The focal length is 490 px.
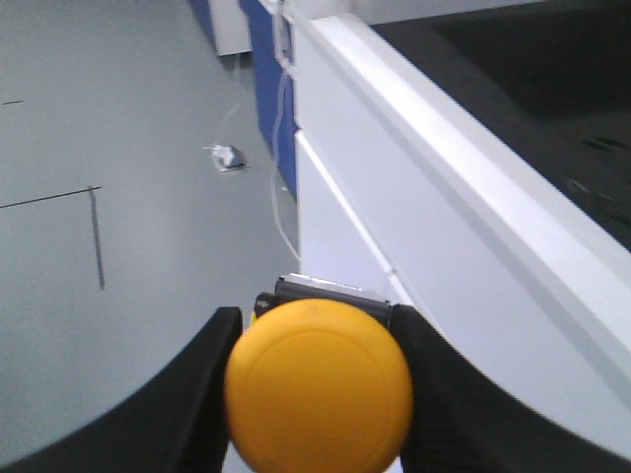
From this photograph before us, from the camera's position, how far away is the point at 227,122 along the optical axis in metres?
2.132

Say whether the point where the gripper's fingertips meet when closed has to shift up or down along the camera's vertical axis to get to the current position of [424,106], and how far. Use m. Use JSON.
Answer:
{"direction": "up", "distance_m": 0.141}

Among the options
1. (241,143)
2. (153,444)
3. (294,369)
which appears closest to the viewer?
(153,444)

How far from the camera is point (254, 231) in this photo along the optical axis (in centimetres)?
164.6

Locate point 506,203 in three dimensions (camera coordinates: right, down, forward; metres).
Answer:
(0.145, -0.013, 0.372)

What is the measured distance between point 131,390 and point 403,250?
95.6 centimetres

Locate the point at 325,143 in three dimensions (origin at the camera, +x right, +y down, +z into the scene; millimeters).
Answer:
(16, -120, 754)

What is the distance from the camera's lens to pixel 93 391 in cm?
121.8

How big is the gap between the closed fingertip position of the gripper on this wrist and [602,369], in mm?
265

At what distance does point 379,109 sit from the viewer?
1.677 ft

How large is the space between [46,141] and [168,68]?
74.8 centimetres

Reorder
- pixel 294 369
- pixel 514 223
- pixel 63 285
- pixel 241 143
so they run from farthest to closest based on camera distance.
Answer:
1. pixel 241 143
2. pixel 63 285
3. pixel 514 223
4. pixel 294 369

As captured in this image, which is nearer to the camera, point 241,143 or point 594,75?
point 594,75

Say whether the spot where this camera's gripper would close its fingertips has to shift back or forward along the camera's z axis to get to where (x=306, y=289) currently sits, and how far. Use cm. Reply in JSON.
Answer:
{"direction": "forward", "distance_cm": 3.8}

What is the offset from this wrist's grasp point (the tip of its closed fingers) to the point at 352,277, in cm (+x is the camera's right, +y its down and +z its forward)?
(5.9, 6.0, 65.5)

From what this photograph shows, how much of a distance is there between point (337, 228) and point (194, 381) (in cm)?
70.7

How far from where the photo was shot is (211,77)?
2.419 metres

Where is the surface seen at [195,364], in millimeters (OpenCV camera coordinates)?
(-22, 26, 89)

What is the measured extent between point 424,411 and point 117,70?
2674 mm

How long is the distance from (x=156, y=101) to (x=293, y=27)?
1651 millimetres

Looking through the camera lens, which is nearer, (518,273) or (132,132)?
(518,273)

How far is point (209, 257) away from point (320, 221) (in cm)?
76.0

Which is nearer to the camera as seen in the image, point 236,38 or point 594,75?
point 594,75

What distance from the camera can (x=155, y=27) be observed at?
282.4cm

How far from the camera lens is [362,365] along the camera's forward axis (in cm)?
9.0

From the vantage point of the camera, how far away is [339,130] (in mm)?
668

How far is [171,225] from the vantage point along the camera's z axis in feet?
5.433
